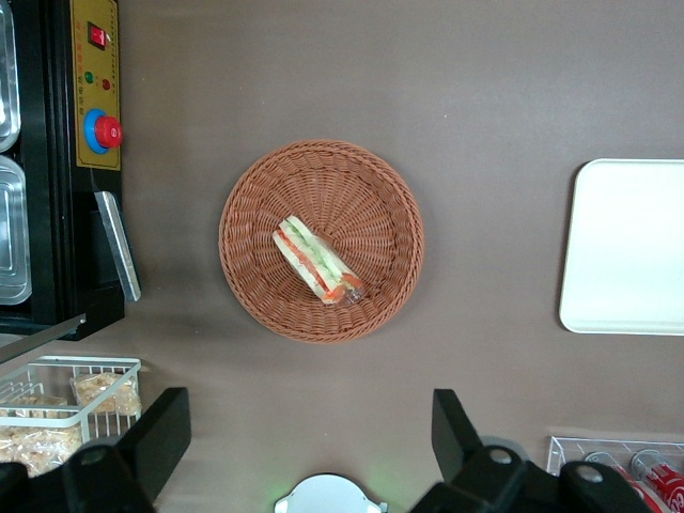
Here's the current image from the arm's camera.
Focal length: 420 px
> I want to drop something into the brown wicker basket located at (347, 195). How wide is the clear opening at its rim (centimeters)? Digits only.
27.5
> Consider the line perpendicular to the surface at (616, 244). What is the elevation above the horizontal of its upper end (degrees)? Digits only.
89
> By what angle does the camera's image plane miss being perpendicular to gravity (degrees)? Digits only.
11
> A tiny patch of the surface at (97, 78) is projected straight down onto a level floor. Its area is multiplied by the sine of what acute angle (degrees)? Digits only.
1
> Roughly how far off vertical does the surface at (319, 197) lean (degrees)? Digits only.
89
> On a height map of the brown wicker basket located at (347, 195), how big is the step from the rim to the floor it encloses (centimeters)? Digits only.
4.4
